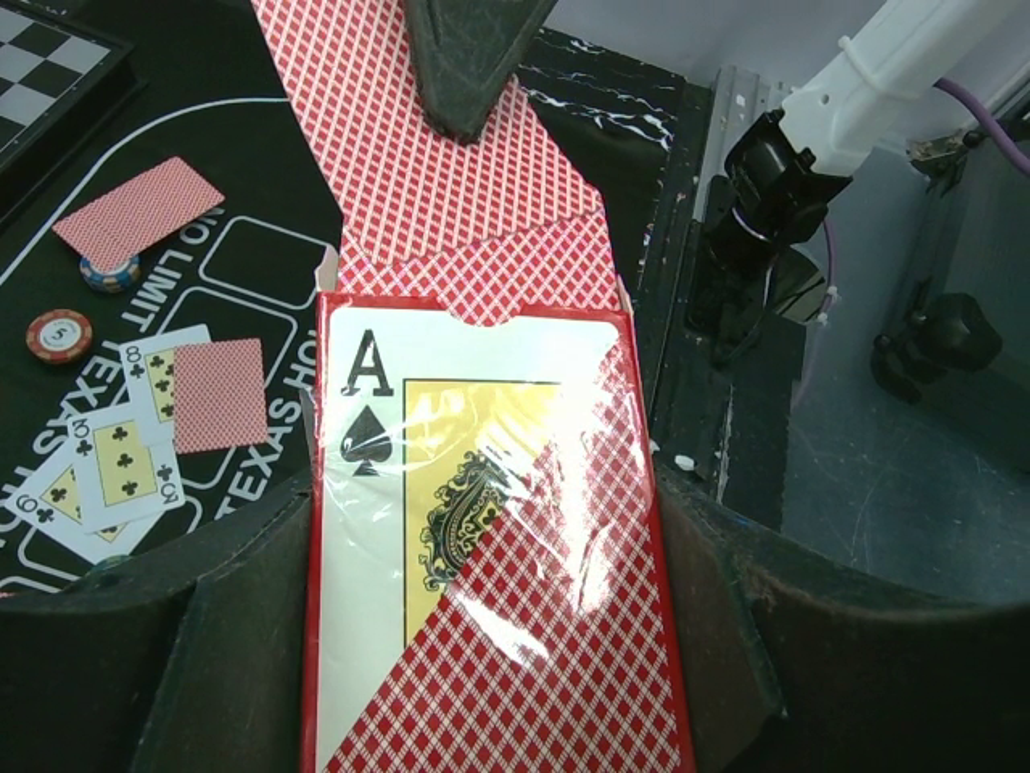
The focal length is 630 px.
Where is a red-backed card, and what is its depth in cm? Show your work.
Pixel: (148, 208)
Opposite edges: (77, 251), (198, 174)
Size in pixels = √((198 − 77)² + (251 − 174)²) = 143 px
Real size ≈ 11.3 cm
Depth = focal length × real size ÷ size in pixels = 630 × 11.3 ÷ 143 = 49.8 cm
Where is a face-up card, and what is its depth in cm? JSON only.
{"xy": [126, 475], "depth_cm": 42.8}
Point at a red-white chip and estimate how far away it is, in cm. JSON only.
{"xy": [58, 337], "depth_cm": 44.2}
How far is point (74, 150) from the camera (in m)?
0.532
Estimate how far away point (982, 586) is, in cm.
50.9
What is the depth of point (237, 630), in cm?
7.7
